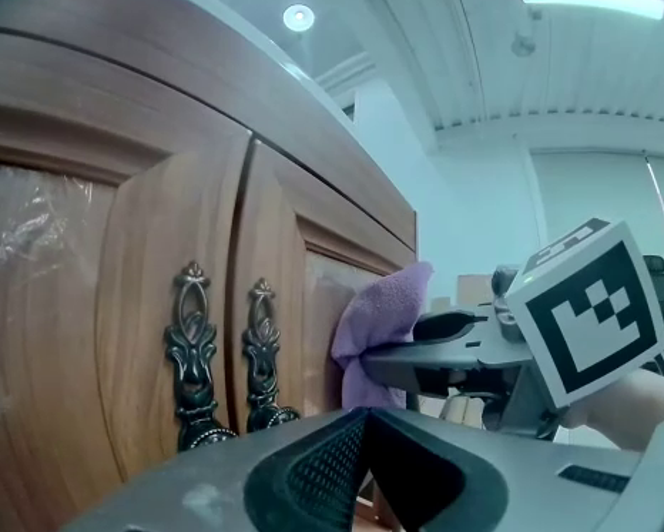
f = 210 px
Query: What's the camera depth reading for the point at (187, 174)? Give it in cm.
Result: Looks like 8.6 cm.
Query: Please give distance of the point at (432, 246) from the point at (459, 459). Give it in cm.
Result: Around 248.4 cm, point to point.
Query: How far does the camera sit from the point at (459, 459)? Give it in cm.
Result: I'd say 4.2 cm.
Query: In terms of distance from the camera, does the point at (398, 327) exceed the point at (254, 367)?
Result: yes
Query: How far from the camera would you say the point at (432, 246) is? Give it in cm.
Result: Roughly 226.0 cm.
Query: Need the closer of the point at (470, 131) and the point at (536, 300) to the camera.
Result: The closer one is the point at (536, 300).
